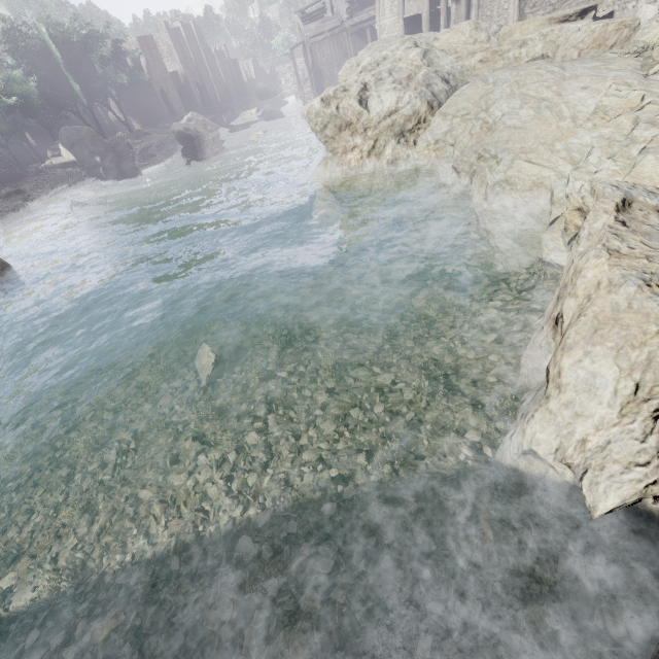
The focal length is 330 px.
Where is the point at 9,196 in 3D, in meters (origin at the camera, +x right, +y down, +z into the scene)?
(-21.23, -8.85, 21.88)

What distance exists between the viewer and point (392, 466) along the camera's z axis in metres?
3.53

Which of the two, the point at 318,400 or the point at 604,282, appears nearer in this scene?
the point at 604,282

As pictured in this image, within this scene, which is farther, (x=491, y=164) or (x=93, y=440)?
(x=491, y=164)

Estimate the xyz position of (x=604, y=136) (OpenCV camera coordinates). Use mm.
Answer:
(3788, -2655, 4531)

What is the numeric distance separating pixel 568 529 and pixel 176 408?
16.5 feet

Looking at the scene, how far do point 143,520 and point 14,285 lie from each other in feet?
33.1

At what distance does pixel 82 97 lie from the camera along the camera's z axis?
33.3m

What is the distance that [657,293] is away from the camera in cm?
236

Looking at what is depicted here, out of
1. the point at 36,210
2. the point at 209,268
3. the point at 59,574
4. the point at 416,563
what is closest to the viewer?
the point at 416,563

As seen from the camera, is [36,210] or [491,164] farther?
[36,210]

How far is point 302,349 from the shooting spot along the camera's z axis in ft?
18.1

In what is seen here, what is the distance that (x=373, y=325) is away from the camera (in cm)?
584

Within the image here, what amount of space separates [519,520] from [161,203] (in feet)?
68.5

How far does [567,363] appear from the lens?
2.56 m

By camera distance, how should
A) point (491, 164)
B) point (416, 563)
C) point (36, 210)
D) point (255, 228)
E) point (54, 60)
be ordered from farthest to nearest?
point (54, 60) → point (36, 210) → point (255, 228) → point (491, 164) → point (416, 563)

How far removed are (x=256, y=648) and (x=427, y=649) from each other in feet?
4.48

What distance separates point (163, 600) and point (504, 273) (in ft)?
20.6

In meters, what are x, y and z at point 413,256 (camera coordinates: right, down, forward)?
(2.06, -1.78, 8.07)

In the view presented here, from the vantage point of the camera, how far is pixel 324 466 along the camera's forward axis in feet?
12.3

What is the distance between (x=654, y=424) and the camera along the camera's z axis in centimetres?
209

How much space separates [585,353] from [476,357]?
186 centimetres

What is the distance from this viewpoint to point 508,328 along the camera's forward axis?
14.7 feet
